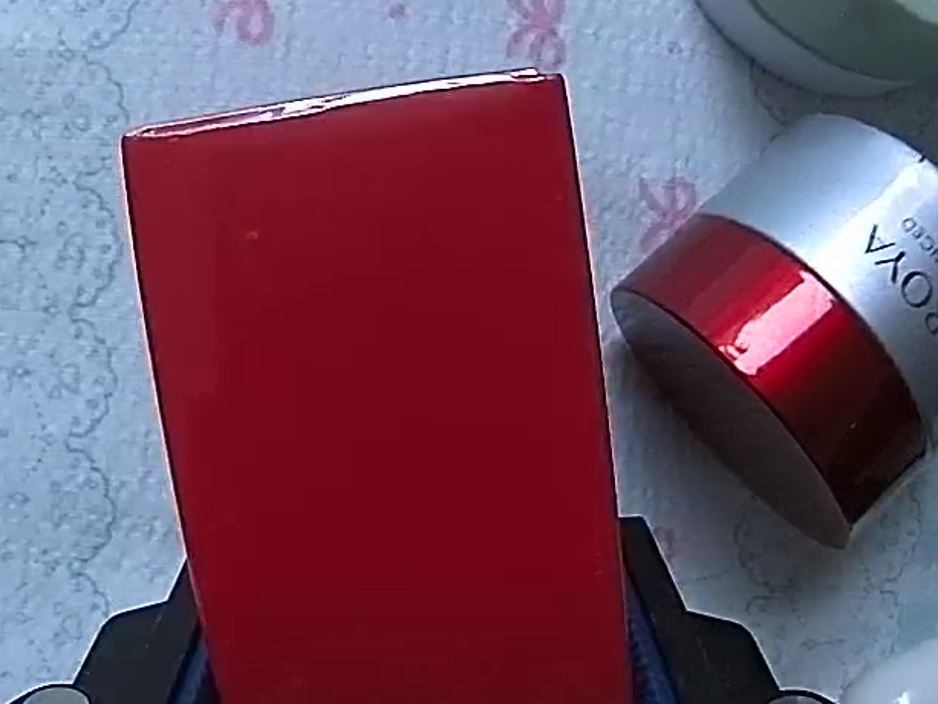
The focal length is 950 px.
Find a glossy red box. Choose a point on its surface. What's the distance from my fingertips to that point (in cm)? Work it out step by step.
Where the fingertips would meet: pixel (429, 544), depth ≈ 13.1 cm
Glossy red box: pixel (366, 279), depth ≈ 8.1 cm
Forward = object depth - fingertip depth = 8.1 - 13.1 = -5.0 cm
Right of the fingertips ≈ -0.5 cm
Down from the fingertips ≈ -3.6 cm
Distance = sqrt(forward^2 + right^2 + down^2) = sqrt((-5.0)^2 + (-0.5)^2 + (-3.6)^2) = 6.2 cm
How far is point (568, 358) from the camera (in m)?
0.08
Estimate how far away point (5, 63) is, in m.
0.14
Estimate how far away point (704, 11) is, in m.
0.16
